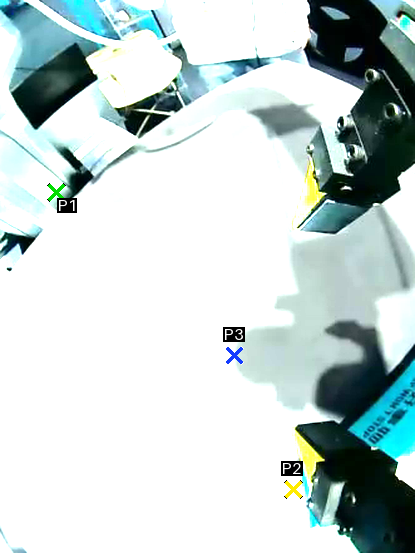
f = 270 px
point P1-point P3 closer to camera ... Point P3.
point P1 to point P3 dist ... 31 inches.
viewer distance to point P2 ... 9 inches.
